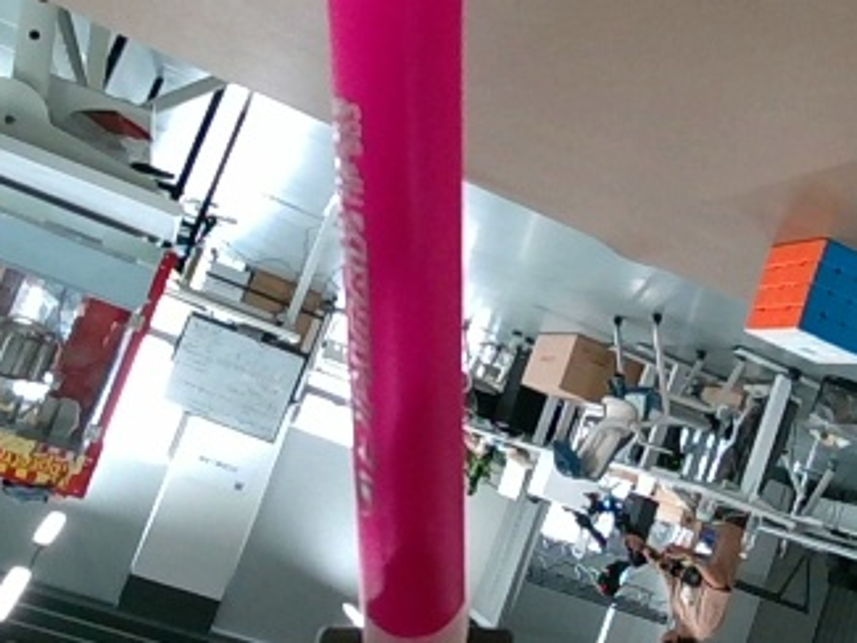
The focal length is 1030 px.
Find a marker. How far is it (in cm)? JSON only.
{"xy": [396, 341], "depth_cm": 11.7}
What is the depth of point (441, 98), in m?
0.107
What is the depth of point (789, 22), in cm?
38.5
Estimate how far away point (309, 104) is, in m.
0.718
